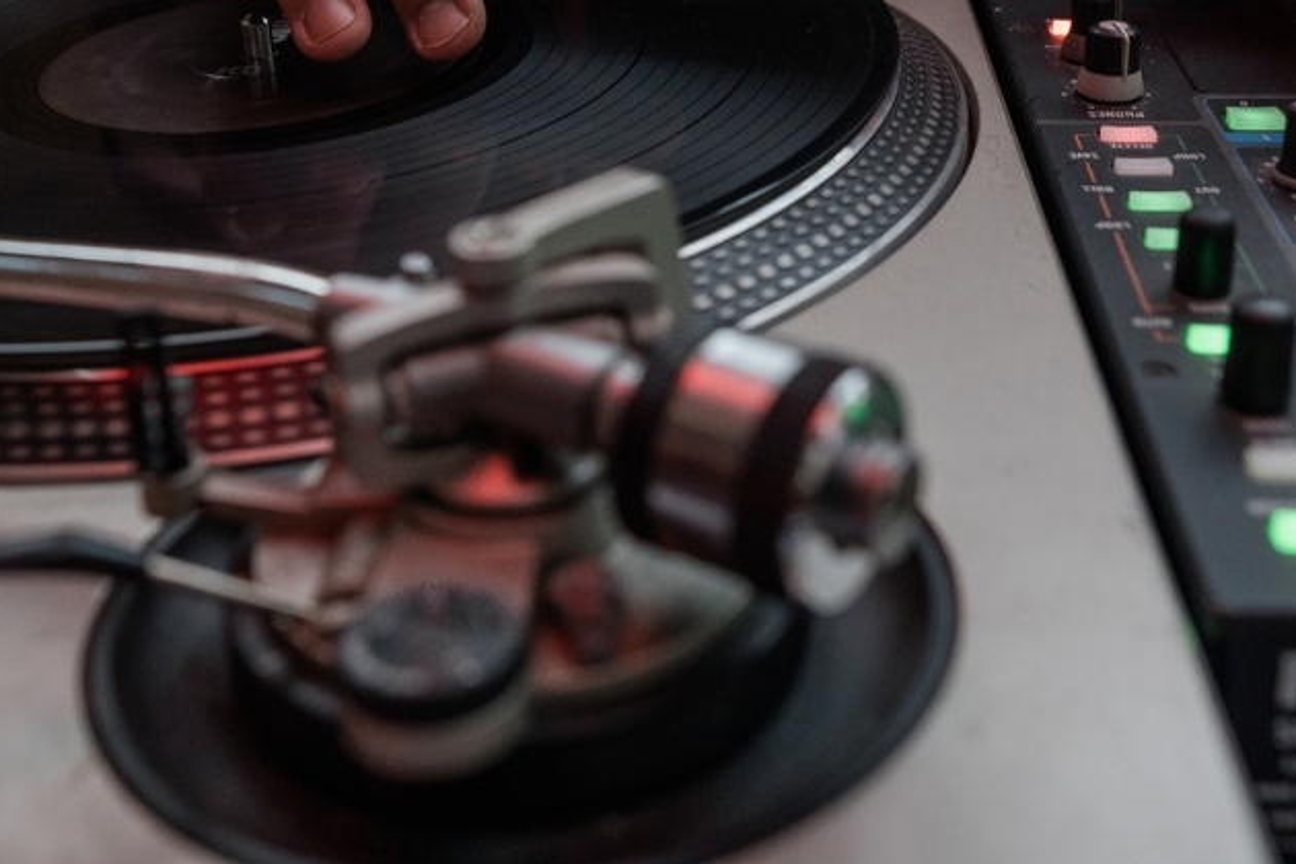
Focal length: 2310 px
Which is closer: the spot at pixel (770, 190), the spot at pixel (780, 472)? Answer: the spot at pixel (780, 472)
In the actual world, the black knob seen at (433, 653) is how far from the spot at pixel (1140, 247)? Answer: about 174 millimeters
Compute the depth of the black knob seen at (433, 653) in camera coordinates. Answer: about 313 millimeters
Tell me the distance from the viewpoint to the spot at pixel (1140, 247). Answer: about 434 millimeters
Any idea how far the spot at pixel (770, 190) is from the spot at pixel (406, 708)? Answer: about 159 millimeters
